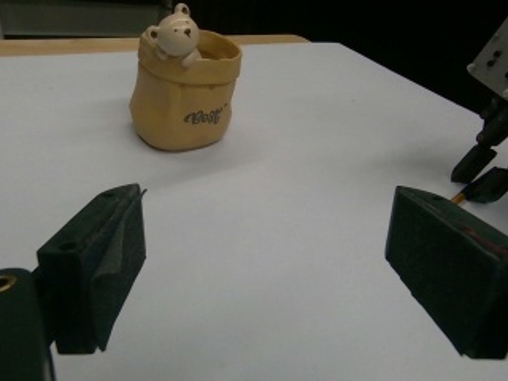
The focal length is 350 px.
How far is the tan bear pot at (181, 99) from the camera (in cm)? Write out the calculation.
Physical size ~ 7.5 cm
Opposite edges: (135, 82), (231, 97)
Size in the image = sqrt((231 - 135)**2 + (97 - 82)**2) = 97 px
Distance = focal length * physical size / size in the image = 350 * 7.5 / 97 = 27.1 cm
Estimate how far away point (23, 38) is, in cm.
146.2
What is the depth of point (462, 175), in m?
0.34
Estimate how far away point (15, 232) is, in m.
0.19
